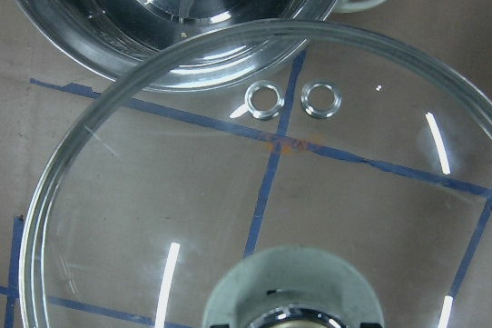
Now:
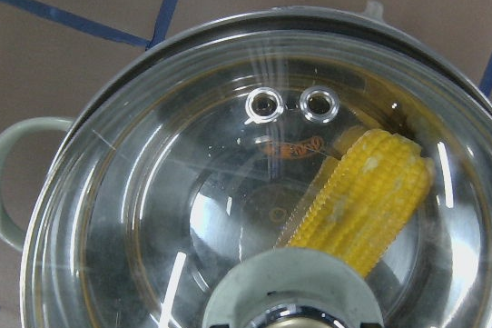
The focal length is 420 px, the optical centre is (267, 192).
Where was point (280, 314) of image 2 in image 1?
moved
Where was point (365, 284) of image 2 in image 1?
moved
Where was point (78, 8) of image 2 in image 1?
out of view
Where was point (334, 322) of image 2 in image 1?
moved
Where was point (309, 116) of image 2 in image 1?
moved
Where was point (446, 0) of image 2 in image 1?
out of view
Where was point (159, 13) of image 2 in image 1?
out of view
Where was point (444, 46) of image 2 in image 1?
out of view
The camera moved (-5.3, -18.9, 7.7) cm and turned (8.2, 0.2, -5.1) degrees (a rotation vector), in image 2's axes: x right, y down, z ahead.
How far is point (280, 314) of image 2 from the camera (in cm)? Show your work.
Match in image 1: it moved, so can't triangulate
Depth ≈ 14.3 cm
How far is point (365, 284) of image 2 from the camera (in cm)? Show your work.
Match in image 1: it moved, so can't triangulate
Depth ≈ 16.9 cm
